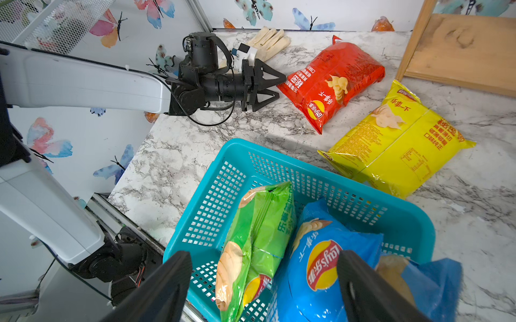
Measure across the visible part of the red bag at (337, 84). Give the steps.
Actual size ≈ 11.8 cm
Edges: (314, 59), (350, 99)
Apparent size = √((350 − 314)² + (99 − 59)²) = 54 px
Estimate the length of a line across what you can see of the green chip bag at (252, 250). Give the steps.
Actual size ≈ 6.6 cm
Edges: (225, 240), (280, 261)
Apparent size = √((280 − 225)² + (261 − 240)²) = 59 px
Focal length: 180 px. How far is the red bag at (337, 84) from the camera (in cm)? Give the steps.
Depth = focal length × actual size / apparent size = 180 × 11.8 / 54 = 39.3 cm
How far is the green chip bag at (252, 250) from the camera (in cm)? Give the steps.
Depth = focal length × actual size / apparent size = 180 × 6.6 / 59 = 20.1 cm
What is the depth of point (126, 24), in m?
0.564
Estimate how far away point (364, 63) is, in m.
0.390
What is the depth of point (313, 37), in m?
0.558
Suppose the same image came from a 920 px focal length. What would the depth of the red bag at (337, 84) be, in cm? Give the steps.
Depth = focal length × actual size / apparent size = 920 × 11.8 / 54 = 201.0 cm
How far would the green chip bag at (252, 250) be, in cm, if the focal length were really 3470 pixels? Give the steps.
Depth = focal length × actual size / apparent size = 3470 × 6.6 / 59 = 388.2 cm
